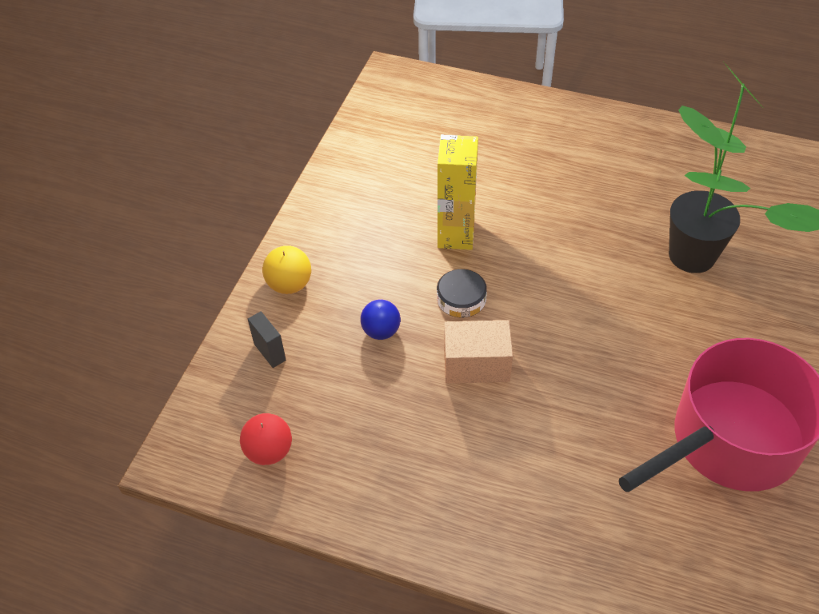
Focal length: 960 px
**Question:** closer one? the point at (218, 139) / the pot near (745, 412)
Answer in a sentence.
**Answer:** Weighing the point at (218, 139) against the pot near (745, 412) for camera distance, the nearer is the pot near (745, 412).

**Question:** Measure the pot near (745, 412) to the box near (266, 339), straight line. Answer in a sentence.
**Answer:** The distance from the pot near (745, 412) to the box near (266, 339) is 0.76 m.

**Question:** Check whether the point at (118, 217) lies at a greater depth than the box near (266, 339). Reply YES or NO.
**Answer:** YES.

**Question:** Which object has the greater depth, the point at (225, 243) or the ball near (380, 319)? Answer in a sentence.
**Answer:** Of the pair the point at (225, 243) and the ball near (380, 319), the one farther out is the point at (225, 243).

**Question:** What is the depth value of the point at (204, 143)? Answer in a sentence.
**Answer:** The range from the camera to the point at (204, 143) is 3.17 m.

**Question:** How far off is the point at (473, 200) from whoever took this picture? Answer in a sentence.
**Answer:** Relative to the camera, the point at (473, 200) sits at a depth of 1.61 m.

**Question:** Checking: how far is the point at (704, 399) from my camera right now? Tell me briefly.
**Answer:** The point at (704, 399) sits 1.51 m from the camera.

